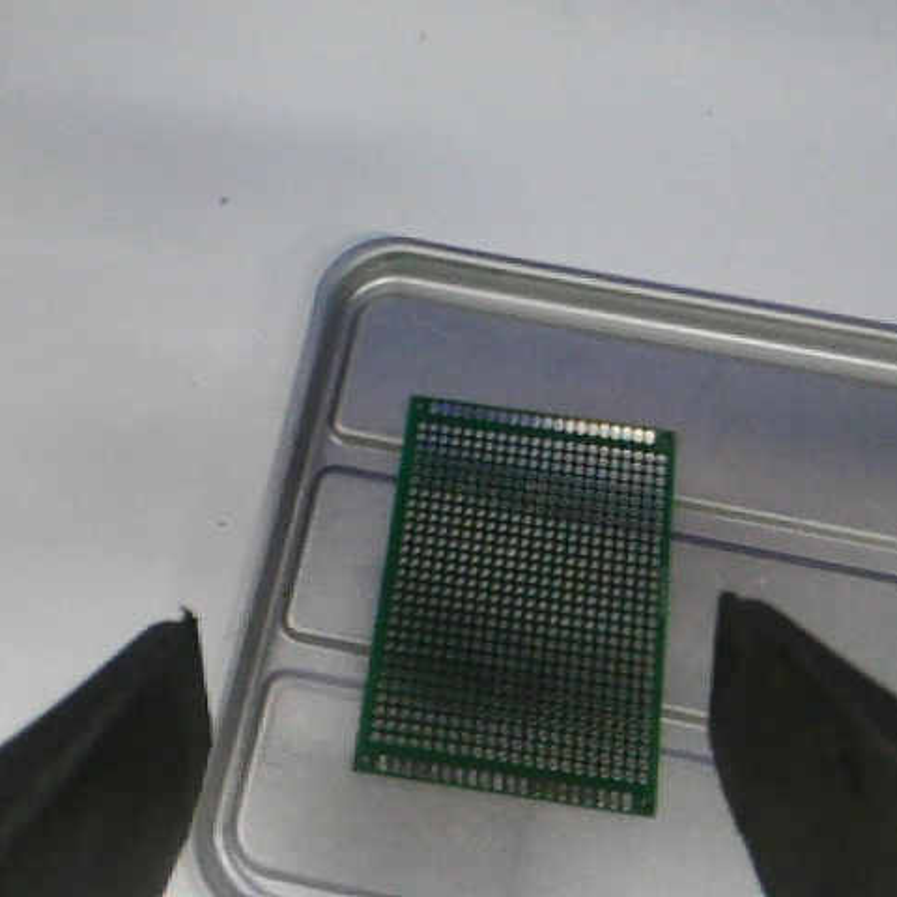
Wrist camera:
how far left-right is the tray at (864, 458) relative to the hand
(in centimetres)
9.0 centimetres right
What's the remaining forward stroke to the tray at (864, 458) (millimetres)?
93 millimetres
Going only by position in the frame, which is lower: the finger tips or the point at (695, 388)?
the finger tips
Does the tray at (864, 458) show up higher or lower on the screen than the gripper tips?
higher
